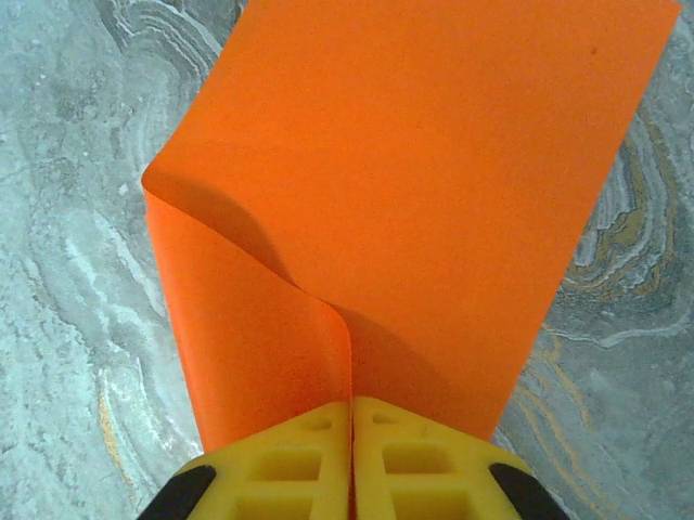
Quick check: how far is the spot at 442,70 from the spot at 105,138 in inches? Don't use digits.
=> three inches
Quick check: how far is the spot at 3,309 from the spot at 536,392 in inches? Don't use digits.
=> five inches
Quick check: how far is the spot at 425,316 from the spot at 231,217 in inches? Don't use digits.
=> two inches
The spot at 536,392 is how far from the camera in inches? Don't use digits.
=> four inches
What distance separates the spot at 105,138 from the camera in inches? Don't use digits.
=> four inches
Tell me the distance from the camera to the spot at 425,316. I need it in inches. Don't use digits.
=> four inches
